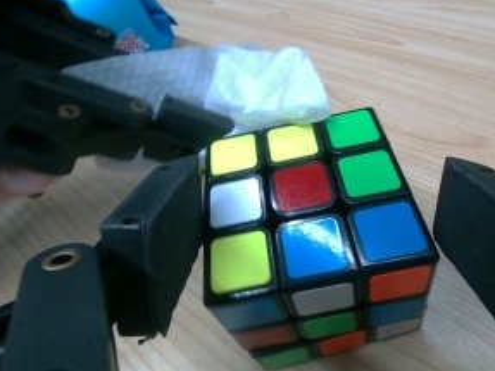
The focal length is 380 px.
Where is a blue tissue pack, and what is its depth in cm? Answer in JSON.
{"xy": [109, 0], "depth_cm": 22.3}
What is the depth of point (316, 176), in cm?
9.0
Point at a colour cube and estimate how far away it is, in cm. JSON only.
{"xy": [321, 252], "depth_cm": 7.8}
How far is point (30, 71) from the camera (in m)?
0.099
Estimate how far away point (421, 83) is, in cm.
20.9
